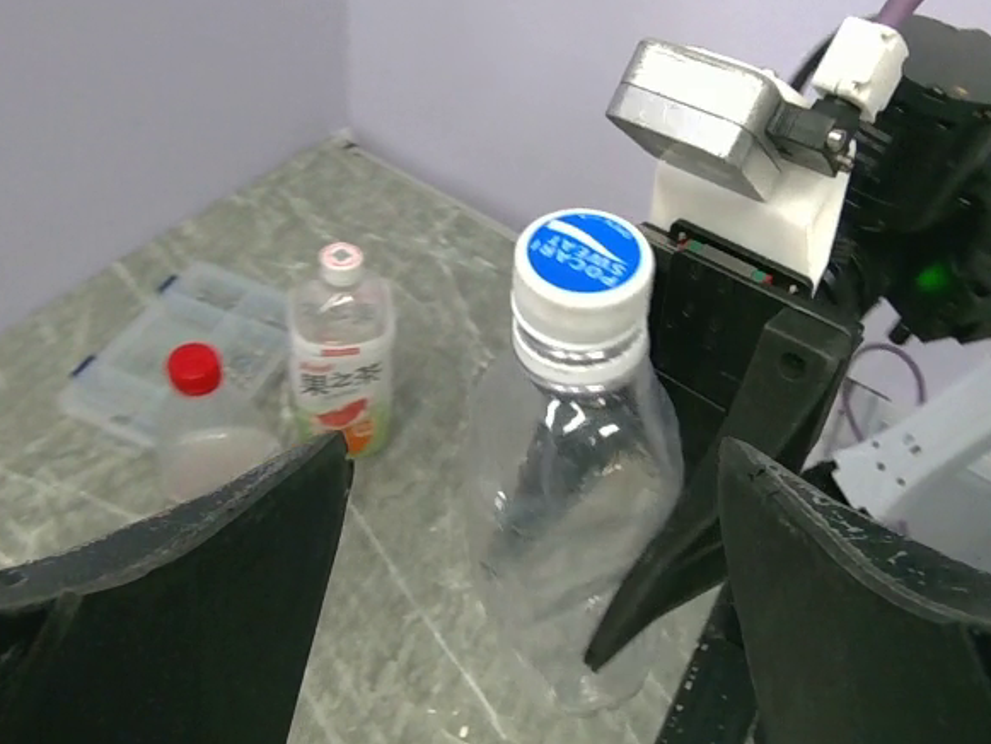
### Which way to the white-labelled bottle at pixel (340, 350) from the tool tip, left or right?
The white-labelled bottle at pixel (340, 350)? left.

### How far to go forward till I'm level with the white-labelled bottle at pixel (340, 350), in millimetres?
Around 281 millimetres forward.

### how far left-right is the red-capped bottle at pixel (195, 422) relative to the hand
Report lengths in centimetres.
Something like 23.7 centimetres left.

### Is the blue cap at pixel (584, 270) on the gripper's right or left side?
Right, that's it.

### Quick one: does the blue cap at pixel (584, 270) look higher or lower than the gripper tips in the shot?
The blue cap at pixel (584, 270) is higher in the shot.

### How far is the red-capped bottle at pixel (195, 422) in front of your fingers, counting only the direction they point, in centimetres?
Approximately 19.3 centimetres.

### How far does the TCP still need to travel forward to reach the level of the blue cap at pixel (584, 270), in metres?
0.033 metres more.

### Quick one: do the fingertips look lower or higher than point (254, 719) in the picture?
The fingertips are higher in the picture.

